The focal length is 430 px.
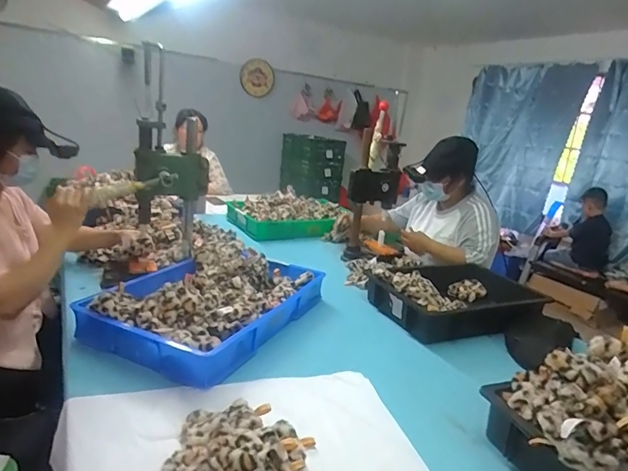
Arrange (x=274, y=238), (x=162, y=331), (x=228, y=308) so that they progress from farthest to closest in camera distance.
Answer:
(x=274, y=238) > (x=228, y=308) > (x=162, y=331)

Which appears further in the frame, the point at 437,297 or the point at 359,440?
the point at 437,297

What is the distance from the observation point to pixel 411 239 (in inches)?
67.94

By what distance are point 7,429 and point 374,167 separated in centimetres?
136.2

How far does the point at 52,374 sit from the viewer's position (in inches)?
44.15

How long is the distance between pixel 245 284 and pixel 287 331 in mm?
180

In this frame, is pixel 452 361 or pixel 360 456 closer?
pixel 360 456

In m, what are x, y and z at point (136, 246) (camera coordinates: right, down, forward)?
(-0.521, 0.031, 1.266)

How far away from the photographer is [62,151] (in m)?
1.20

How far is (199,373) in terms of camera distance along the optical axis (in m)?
0.81

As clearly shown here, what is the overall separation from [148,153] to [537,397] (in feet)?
3.54

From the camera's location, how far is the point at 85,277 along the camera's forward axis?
1.26 metres

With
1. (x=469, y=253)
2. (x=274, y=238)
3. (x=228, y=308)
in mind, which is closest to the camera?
(x=228, y=308)

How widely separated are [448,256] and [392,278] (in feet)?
1.81

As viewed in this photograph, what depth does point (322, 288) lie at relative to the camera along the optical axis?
129.8 centimetres

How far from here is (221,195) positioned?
2.84 m

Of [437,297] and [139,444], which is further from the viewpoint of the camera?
[437,297]

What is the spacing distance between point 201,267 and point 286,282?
0.798ft

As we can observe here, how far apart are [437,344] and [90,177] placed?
151.7cm

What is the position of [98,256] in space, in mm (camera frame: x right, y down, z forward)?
(-688, 69, 1379)

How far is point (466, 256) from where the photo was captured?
5.317 ft

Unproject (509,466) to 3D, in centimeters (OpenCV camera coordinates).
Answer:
(31.9, 37.6, 70.2)

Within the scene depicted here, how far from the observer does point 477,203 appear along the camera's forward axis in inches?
67.40
